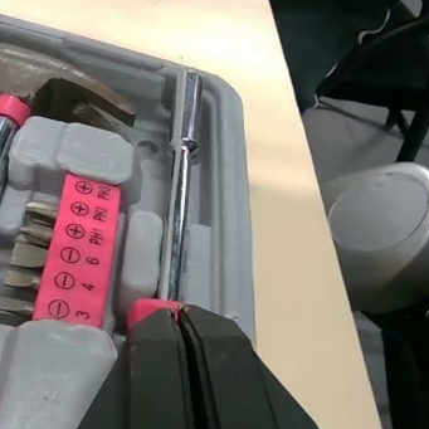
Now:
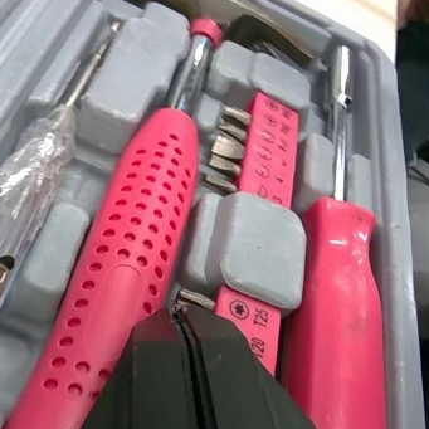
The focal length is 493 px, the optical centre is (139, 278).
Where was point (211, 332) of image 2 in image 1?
on the gripper
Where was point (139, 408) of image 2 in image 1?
on the gripper
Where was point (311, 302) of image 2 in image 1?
out of view
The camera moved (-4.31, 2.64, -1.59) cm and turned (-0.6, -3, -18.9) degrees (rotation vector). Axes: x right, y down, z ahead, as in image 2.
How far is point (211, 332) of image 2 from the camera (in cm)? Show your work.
Match in image 1: it moves with the camera, so can't triangulate
Estimated depth ≈ 8.0 cm
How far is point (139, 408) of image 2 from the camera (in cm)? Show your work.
Match in image 1: it moves with the camera, so can't triangulate
Estimated depth ≈ 6.4 cm
